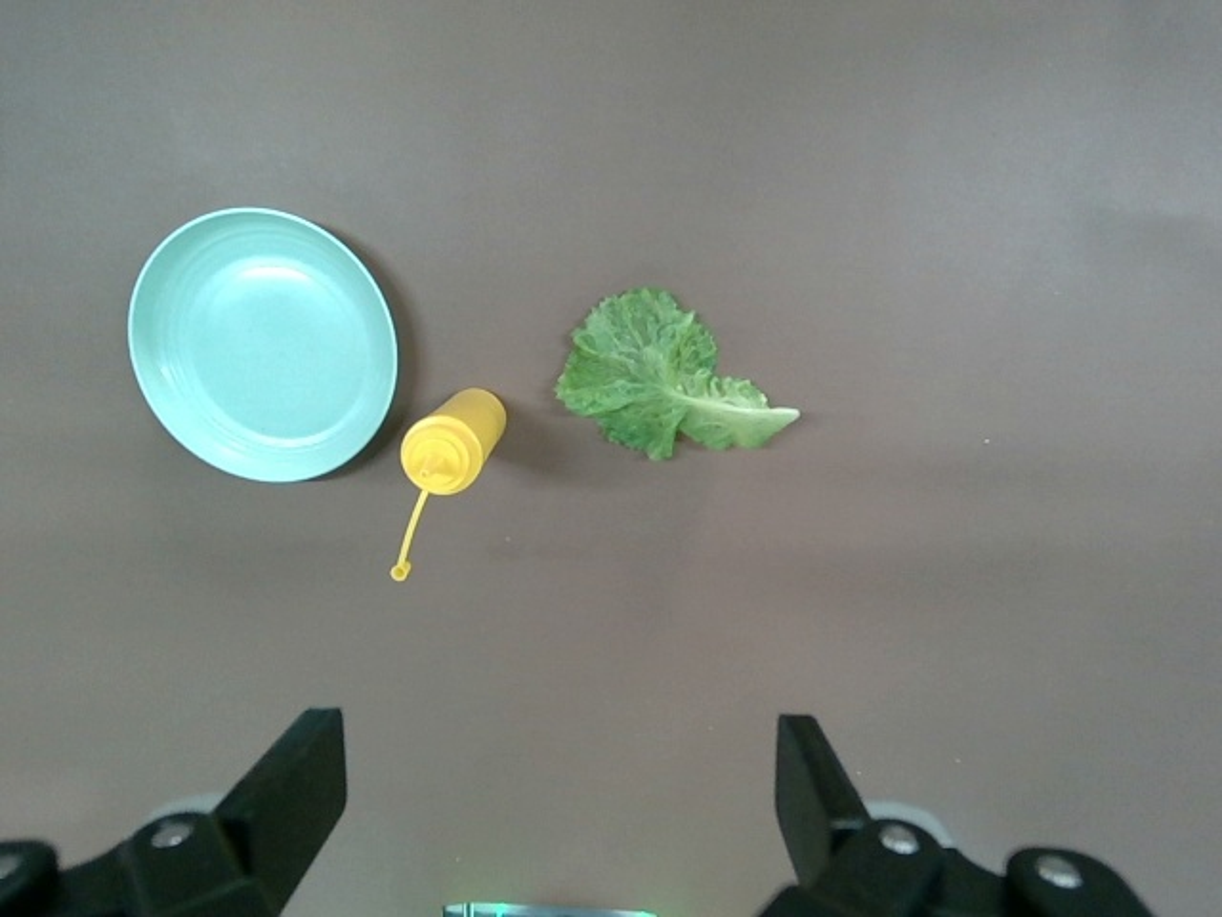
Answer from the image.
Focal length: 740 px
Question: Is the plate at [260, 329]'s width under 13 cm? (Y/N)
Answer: N

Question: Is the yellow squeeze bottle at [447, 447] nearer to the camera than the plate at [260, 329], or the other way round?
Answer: The yellow squeeze bottle

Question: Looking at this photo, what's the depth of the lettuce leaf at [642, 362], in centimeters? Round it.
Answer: 54 cm

